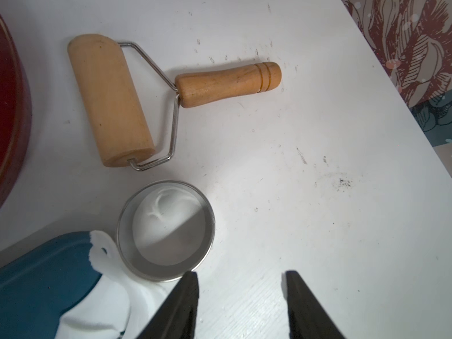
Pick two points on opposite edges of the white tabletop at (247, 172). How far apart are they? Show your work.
True size ≈ 53.0 cm
Edge pixels: (21, 172), (448, 172)
Apparent size = 448 − 21 = 427 px
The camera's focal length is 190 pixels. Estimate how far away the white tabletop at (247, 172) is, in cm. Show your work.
Distance = focal length × true size / apparent size = 190 × 53.0 / 427 = 23.6 cm
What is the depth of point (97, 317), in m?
0.145
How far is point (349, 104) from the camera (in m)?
0.275
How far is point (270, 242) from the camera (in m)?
0.205
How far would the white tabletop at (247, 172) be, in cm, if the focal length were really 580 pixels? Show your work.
Distance = focal length × true size / apparent size = 580 × 53.0 / 427 = 72.0 cm
